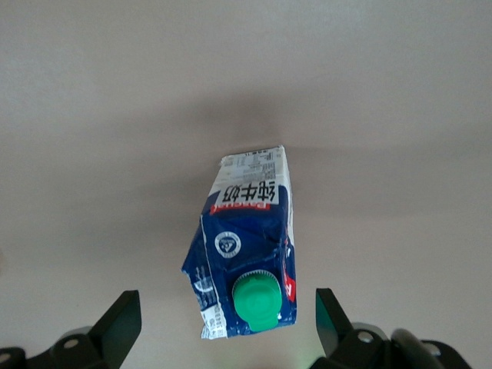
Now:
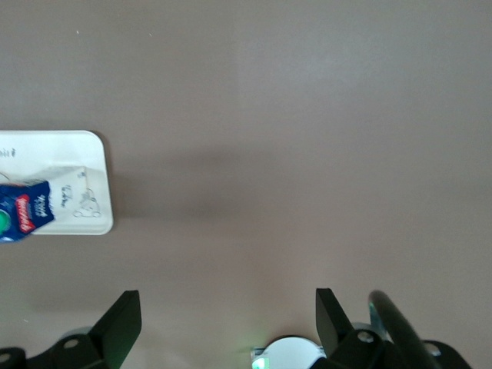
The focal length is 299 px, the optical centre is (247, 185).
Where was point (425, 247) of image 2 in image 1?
[436, 264]
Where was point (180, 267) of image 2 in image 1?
[96, 313]
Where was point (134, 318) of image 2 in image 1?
on the gripper
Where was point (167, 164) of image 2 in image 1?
[30, 188]
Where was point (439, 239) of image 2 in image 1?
[458, 250]
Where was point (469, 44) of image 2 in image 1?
out of view
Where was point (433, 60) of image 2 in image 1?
out of view
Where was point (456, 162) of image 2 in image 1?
[482, 128]
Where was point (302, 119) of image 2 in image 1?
[203, 92]
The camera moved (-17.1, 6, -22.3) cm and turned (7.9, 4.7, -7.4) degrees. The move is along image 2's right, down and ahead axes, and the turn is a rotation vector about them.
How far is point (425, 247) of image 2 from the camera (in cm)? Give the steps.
Same point in image 1: (436, 264)
Lens distortion: small
With the camera's turn undone = (436, 264) rotated by (-7.9, -4.7, 7.4) degrees = (398, 328)
Shift in y = 328 - 247 = 81 px
Pixels from centre = 328 - 185 = 143 px
Depth = (focal length · move down - pixels from centre · move ahead) / shift = (299 · 6 - 143 · (-22.3)) / 81 = (1794 - (-3188.9)) / 81 = 4982.9 / 81 = 61.5 cm
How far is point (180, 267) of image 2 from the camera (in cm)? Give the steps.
Same point in image 1: (96, 313)
Lens distortion: small
With the camera's turn undone = (96, 313) rotated by (-7.9, -4.7, 7.4) degrees = (31, 348)
Shift in x = 31 - 180 = -149 px
Pixels from centre = 31 - 247 = -216 px
Depth = (focal length · move right - pixels from centre · move ahead) / shift = (299 · (-17.1) - (-216) · (-22.3)) / (-149) = (-5112.9 - 4816.8) / (-149) = -9929.7 / (-149) = 66.6 cm
